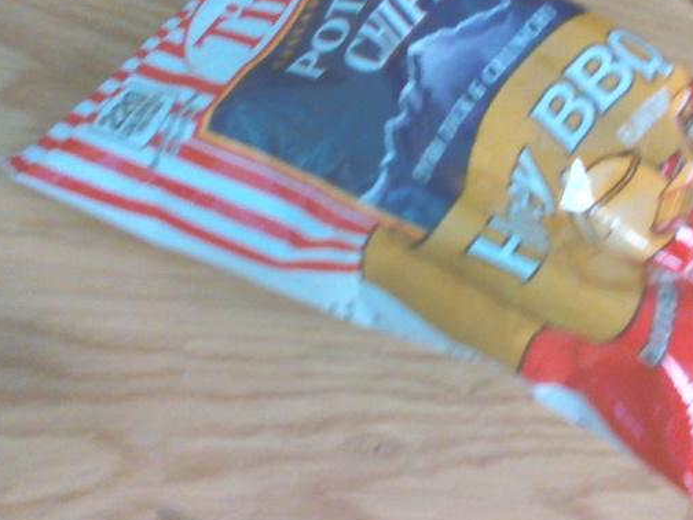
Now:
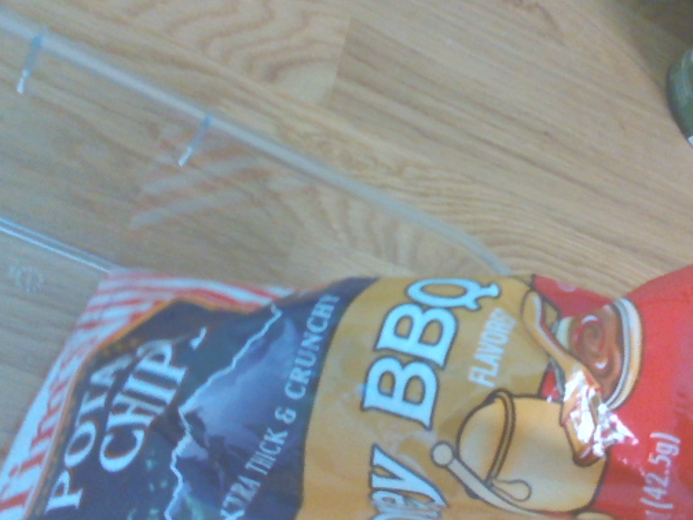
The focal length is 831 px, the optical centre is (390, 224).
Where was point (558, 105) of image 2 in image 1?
out of view
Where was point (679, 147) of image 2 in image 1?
out of view
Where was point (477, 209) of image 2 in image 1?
out of view
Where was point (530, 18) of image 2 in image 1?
out of view
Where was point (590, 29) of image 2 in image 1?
out of view
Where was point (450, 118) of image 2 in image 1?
out of view
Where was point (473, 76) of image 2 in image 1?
out of view
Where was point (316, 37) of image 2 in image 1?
out of view
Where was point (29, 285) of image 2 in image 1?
out of view
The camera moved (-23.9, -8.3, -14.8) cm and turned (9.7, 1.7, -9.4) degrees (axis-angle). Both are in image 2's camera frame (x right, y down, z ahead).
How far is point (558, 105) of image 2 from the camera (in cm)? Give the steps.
Match in image 1: out of view, so can't triangulate
Depth ≈ 38.7 cm
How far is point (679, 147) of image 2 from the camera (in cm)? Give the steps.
Match in image 1: out of view, so can't triangulate
Depth ≈ 42.2 cm
